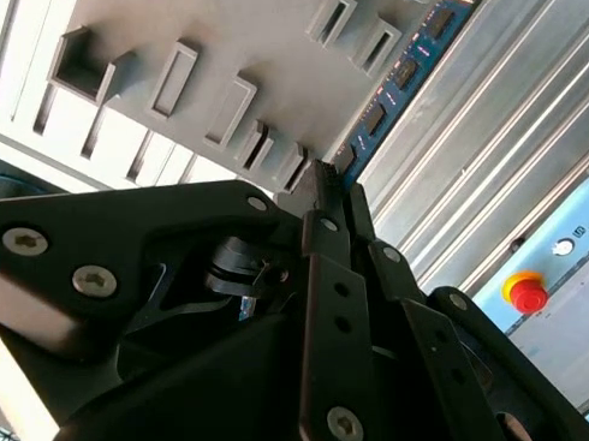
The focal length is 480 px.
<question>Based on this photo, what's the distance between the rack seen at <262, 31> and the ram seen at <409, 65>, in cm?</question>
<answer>21.2 cm.</answer>
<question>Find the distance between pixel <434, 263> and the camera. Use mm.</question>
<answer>444 mm.</answer>
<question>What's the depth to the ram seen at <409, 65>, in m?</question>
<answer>0.152 m.</answer>
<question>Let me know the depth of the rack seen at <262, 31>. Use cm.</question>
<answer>33.8 cm.</answer>
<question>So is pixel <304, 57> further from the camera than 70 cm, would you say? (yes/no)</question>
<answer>No.</answer>
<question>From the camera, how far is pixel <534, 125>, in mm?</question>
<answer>382 mm.</answer>
